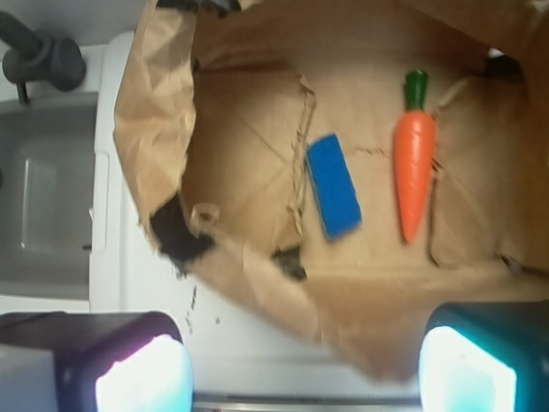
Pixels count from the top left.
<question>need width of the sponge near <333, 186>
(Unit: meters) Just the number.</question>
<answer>0.029</answer>
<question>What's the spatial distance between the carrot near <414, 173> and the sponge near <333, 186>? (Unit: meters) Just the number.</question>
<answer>0.061</answer>
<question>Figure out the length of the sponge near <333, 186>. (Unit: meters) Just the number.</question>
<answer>0.071</answer>
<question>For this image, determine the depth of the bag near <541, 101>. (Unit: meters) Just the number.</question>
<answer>0.188</answer>
